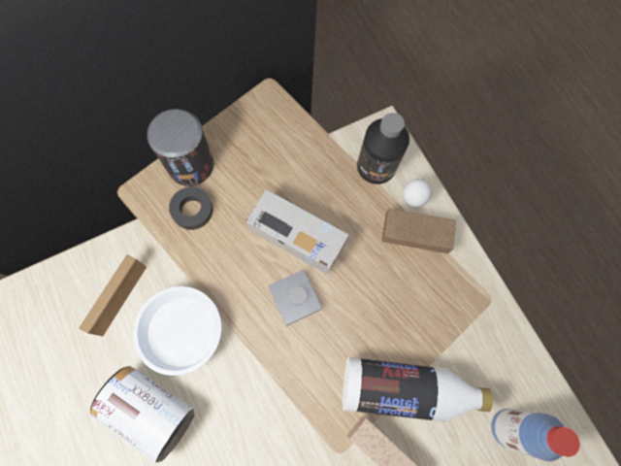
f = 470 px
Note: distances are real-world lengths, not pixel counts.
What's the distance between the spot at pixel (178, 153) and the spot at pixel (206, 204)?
About 10 cm
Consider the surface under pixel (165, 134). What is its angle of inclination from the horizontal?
About 0°
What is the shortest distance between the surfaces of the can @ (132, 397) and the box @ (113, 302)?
About 6 cm
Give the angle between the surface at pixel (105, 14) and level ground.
About 90°
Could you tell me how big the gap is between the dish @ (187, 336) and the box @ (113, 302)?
About 4 cm
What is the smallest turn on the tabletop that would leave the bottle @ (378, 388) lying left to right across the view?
About 7°
